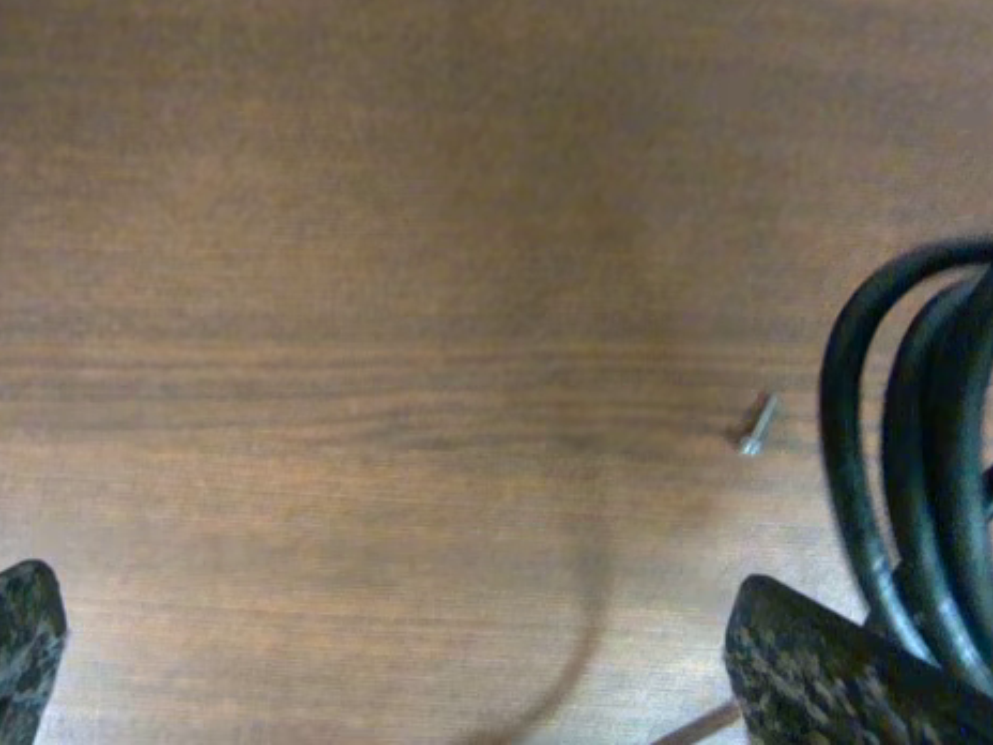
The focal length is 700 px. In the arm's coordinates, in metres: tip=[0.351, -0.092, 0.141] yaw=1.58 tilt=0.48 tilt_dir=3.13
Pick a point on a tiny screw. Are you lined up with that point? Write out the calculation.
Tiny screw: pixel (758, 422)
Where the gripper would land: (401, 467)
Offset right in the picture ≈ 0.126 m
Offset up in the picture ≈ 0.017 m
Picture right, in the arm's axes = (cos(yaw), sin(yaw)) = (cos(1.58), sin(1.58)) = (-0.009, 1.000)
Picture up, in the arm's axes = (-sin(yaw), cos(yaw)) = (-1.000, -0.009)
Move = offset right × picture right + offset up × picture up = 0.126 × (-0.009, 1.000) + 0.017 × (-1.000, -0.009) = (-0.018, 0.126) m
Target = tip + move = (0.351, -0.092) + (-0.018, 0.126) = (0.333, 0.034) m
Length of the move = √((-0.018)² + 0.126²) = 0.127 m
Lined up (within 0.02 m)? 0.127 ≥ 0.02, so no
